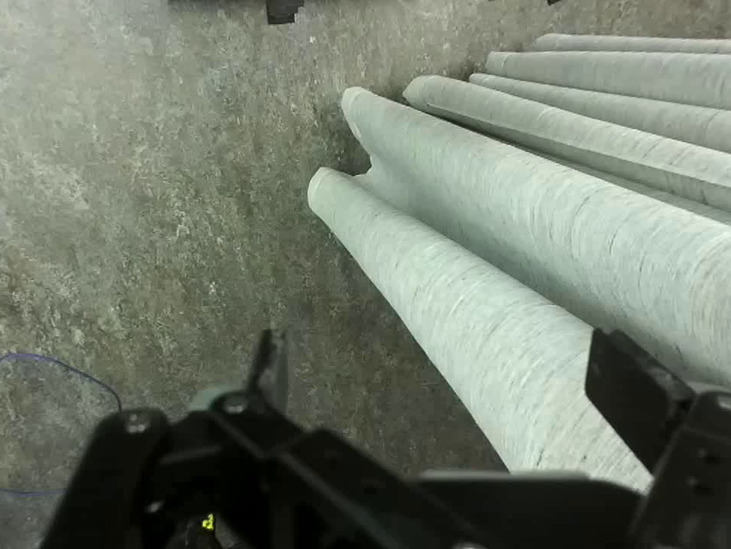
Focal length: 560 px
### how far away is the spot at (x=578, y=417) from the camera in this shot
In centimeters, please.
Roughly 38.0 centimeters

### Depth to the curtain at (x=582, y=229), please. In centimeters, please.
Roughly 46.7 centimeters

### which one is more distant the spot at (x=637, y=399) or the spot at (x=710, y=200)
The spot at (x=710, y=200)

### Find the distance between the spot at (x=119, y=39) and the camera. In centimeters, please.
Roughly 119.4 centimeters

